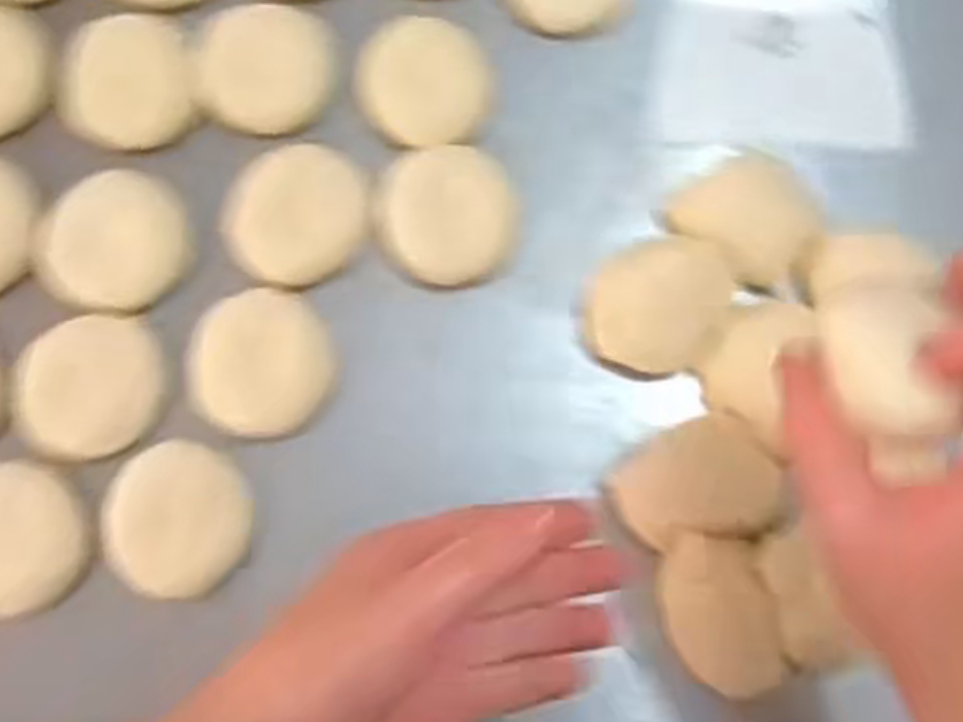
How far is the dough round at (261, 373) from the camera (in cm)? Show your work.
Edge pixels: (184, 367), (338, 367)
Physical size ≈ 7.4 cm
Size in pixels = 338 − 184 = 154 px
Focal length ≈ 1230 px
Distance from the camera = focal length × physical size ÷ size in pixels = 1230 × 7.4 ÷ 154 = 59.1 cm
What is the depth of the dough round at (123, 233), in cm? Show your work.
Edge pixels: (37, 242), (193, 241)
Physical size ≈ 7.8 cm
Size in pixels = √((193 − 37)² + (242 − 241)²) = 156 px
Distance from the camera = focal length × physical size ÷ size in pixels = 1230 × 7.8 ÷ 156 = 61.5 cm
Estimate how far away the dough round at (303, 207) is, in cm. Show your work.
Edge pixels: (220, 218), (369, 217)
Physical size ≈ 7.3 cm
Size in pixels = √((369 − 220)² + (218 − 217)²) = 149 px
Distance from the camera = focal length × physical size ÷ size in pixels = 1230 × 7.3 ÷ 149 = 60.3 cm
